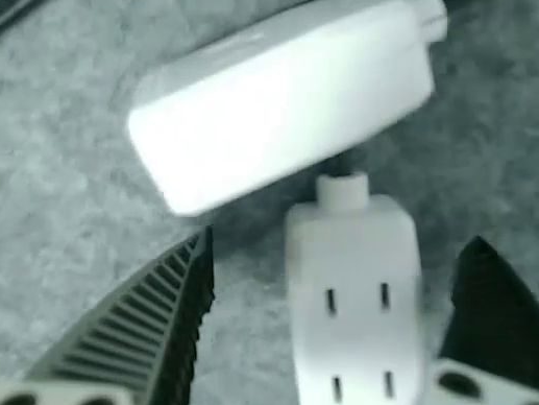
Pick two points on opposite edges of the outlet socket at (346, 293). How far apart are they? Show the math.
True size ≈ 3.2 cm
Edge pixels: (288, 297), (420, 288)
Apparent size = √((420 − 288)² + (297 − 288)²) = 132 px
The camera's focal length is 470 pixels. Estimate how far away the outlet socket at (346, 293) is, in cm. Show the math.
Distance = focal length × true size / apparent size = 470 × 3.2 / 132 = 11.4 cm
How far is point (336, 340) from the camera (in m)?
0.12
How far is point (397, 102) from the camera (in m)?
0.09
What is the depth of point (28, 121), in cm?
12.9
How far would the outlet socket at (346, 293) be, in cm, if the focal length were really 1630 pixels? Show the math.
Distance = focal length × true size / apparent size = 1630 × 3.2 / 132 = 39.5 cm
